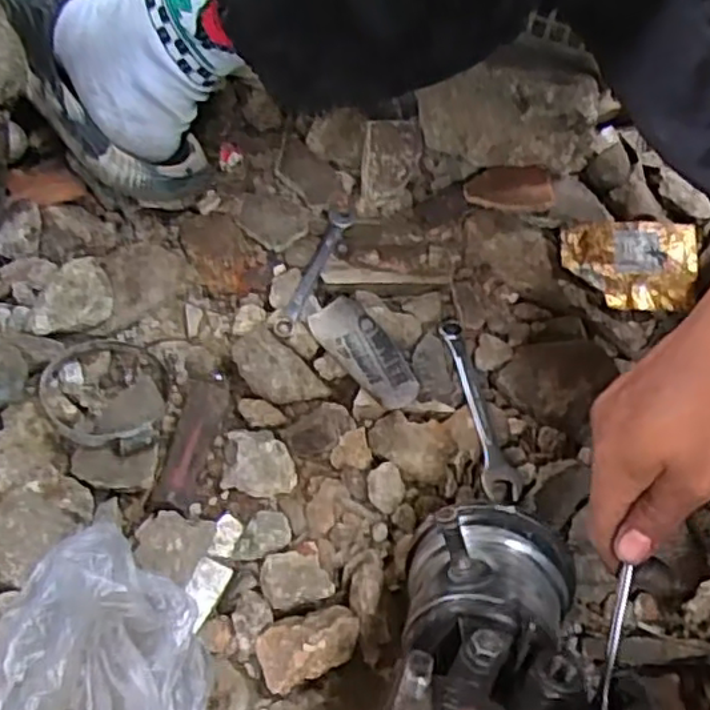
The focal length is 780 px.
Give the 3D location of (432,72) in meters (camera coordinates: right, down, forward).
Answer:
(0.050, -0.184, 0.500)

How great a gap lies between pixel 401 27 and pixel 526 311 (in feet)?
0.760

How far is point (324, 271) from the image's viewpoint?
23.34 inches

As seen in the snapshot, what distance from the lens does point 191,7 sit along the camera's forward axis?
1.641ft

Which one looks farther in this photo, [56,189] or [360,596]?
[56,189]

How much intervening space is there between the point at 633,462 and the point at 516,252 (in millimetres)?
288

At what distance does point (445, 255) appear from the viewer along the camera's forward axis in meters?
0.618

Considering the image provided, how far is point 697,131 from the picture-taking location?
14.31 inches

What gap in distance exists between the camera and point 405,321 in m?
0.568

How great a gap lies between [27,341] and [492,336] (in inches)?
12.94

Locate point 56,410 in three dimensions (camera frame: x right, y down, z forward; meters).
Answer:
(-0.196, 0.037, 0.516)

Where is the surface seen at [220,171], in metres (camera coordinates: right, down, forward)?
(-0.112, -0.153, 0.645)

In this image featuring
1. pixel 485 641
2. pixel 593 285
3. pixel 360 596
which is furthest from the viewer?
pixel 593 285

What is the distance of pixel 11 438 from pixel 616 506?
37.0 cm

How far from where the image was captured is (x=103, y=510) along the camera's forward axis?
504mm

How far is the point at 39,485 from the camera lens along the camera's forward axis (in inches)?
18.62

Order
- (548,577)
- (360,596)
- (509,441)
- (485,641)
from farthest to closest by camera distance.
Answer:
(509,441), (360,596), (548,577), (485,641)

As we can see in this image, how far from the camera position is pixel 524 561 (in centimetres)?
42.1

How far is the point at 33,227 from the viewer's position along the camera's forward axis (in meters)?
0.573

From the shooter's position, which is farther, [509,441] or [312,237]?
[312,237]

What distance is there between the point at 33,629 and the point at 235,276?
0.978 ft

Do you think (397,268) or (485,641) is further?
(397,268)

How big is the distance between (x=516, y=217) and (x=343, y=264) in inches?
5.68
